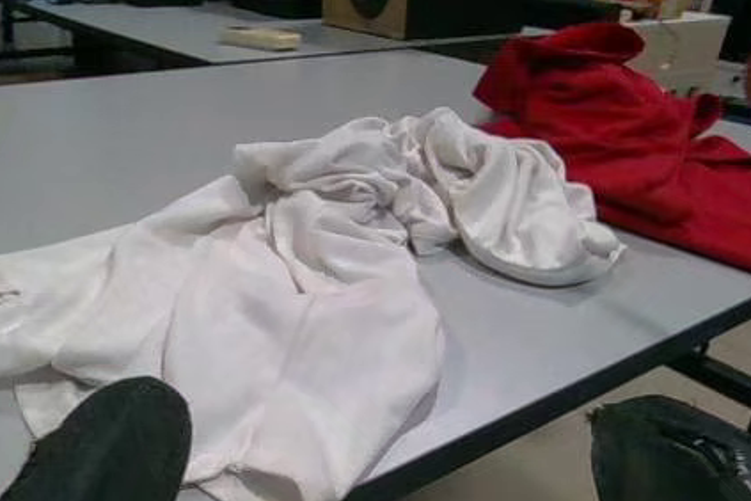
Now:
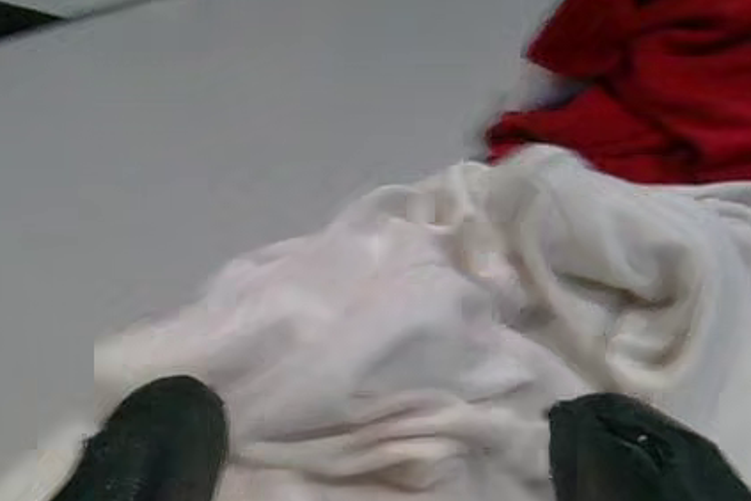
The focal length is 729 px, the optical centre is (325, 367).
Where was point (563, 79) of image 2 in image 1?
[493, 110]
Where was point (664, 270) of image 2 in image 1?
[478, 157]
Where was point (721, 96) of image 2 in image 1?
[564, 123]
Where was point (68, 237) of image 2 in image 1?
[208, 152]
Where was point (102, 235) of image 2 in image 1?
[226, 153]
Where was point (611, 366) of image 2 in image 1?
[448, 188]
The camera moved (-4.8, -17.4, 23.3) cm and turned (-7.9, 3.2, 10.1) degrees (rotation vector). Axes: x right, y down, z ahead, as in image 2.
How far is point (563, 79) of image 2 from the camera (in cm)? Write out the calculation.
In image 1: (493, 110)
Lens distortion: small
With the camera's turn undone = (493, 110) rotated by (7.9, -3.2, -10.1) degrees = (401, -30)
Disparity in x = 401 − 563 = -162 px
Pixels from centre = 401 − 325 = 76 px
Depth = (focal length × move right − pixels from centre × move ahead) ÷ disparity = (729 × (-4.8) − 76 × 23.3) ÷ (-162) = (-3499.2 − 1770.8) ÷ (-162) = -5270 ÷ (-162) = 32.5 cm
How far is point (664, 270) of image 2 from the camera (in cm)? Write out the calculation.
In image 1: (478, 157)
Lens distortion: small
With the camera's turn undone = (478, 157) rotated by (7.9, -3.2, -10.1) degrees = (393, 24)
Disparity in x = 393 − 664 = -271 px
Pixels from centre = 393 − 325 = 68 px
Depth = (focal length × move right − pixels from centre × move ahead) ÷ disparity = (729 × (-4.8) − 68 × 23.3) ÷ (-271) = (-3499.2 − 1584.4) ÷ (-271) = -5083.6 ÷ (-271) = 18.8 cm
